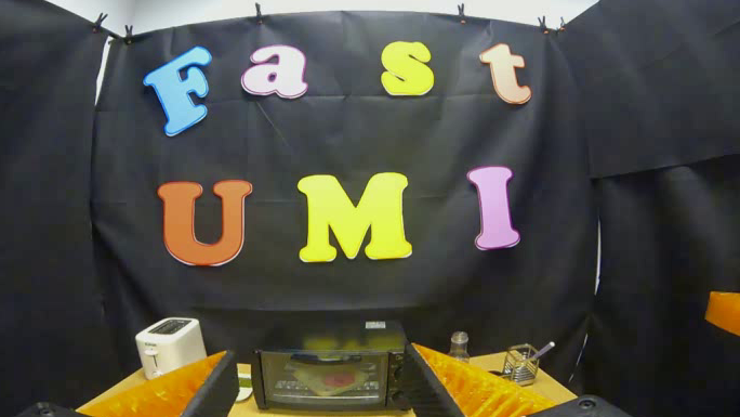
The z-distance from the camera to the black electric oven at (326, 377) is 26.0 inches.
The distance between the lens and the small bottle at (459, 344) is 29.0 inches.
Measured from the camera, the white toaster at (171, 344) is 27.6 inches away.
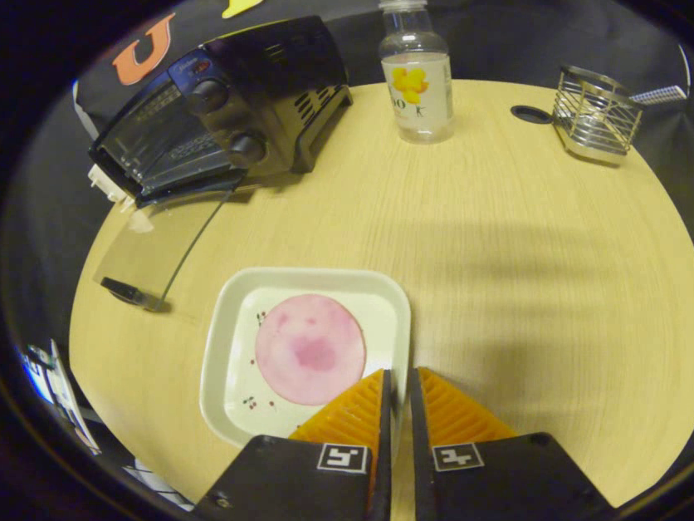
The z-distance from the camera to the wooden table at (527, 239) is 6.0 inches.
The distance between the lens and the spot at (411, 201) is 8.0 inches.
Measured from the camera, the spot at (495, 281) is 5.8 inches away.
